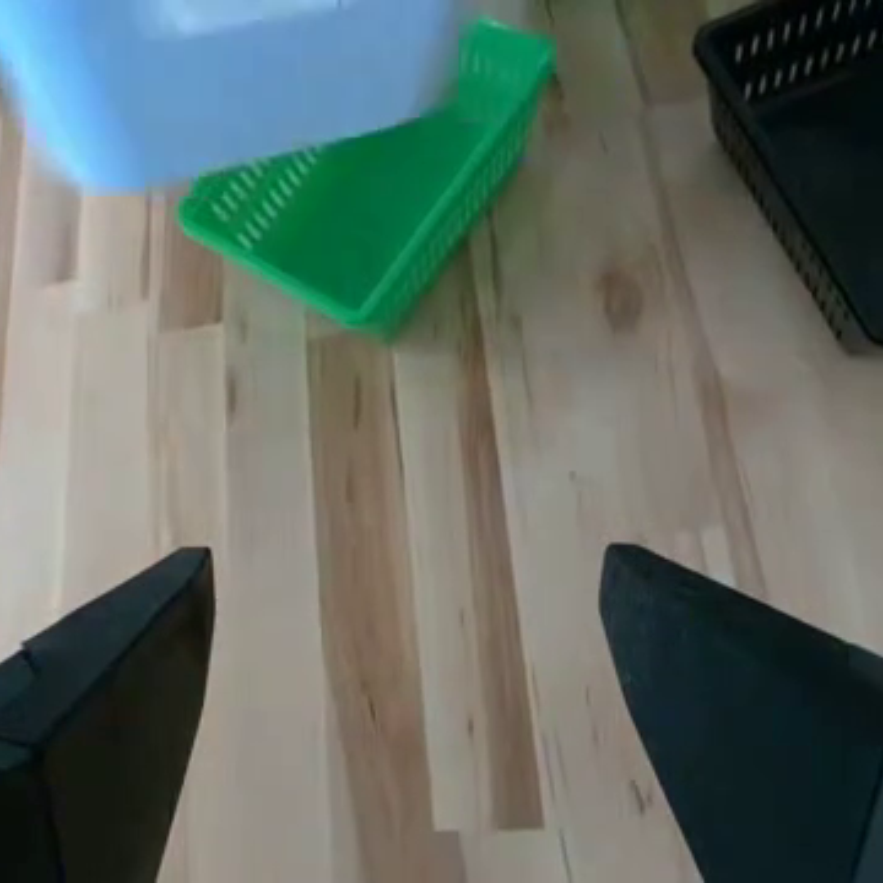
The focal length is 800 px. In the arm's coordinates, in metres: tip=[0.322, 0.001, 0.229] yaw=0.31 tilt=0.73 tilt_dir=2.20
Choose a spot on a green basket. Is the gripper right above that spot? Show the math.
Green basket: at (344, 217)
Where the gripper would land: (532, 679)
Offset right in the image ≈ -0.078 m
Offset up in the image ≈ 0.234 m
Image right, in the arm's axes = (cos(yaw), sin(yaw)) = (cos(0.31), sin(0.31)) = (0.952, 0.305)
Image up, in the arm's axes = (-sin(yaw), cos(yaw)) = (-0.305, 0.952)
Move = offset right × image right + offset up × image up = -0.078 × (0.952, 0.305) + 0.234 × (-0.305, 0.952) = (-0.146, 0.199) m
New position = tip + move = (0.322, 0.001) + (-0.146, 0.199) = (0.176, 0.200) m
Length of the move = √((-0.146)² + 0.199²) = 0.247 m
Lined up (within 0.02 m)? 0.247 ≥ 0.02, so no
